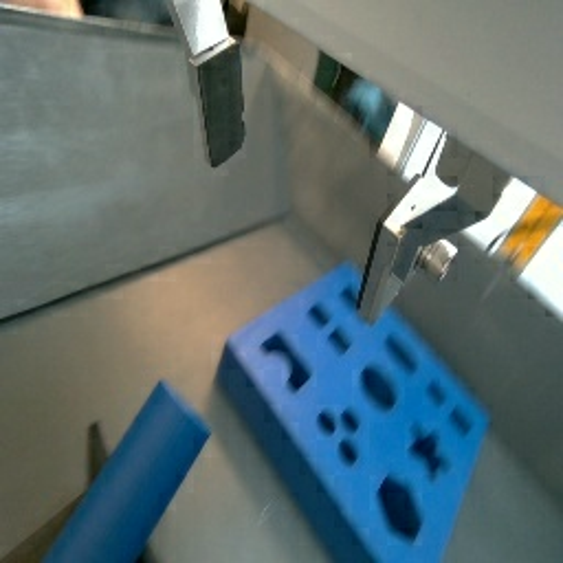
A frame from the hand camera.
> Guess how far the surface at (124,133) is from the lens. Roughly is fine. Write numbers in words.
forty centimetres
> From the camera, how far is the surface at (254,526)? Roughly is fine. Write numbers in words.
twenty-nine centimetres
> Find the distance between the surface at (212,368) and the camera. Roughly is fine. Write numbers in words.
thirty-seven centimetres
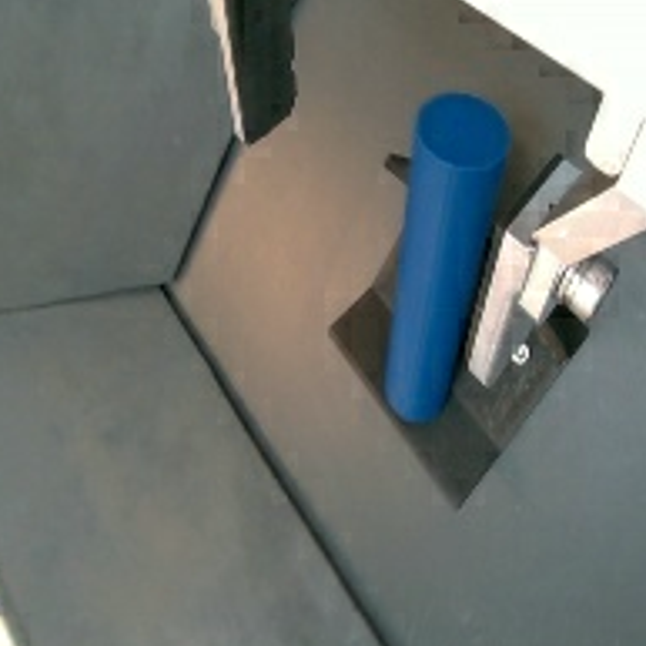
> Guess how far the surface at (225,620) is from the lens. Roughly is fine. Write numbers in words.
thirty-nine centimetres
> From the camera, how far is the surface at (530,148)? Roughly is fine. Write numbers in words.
thirty-one centimetres
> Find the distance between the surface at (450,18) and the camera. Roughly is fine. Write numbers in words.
thirty-two centimetres
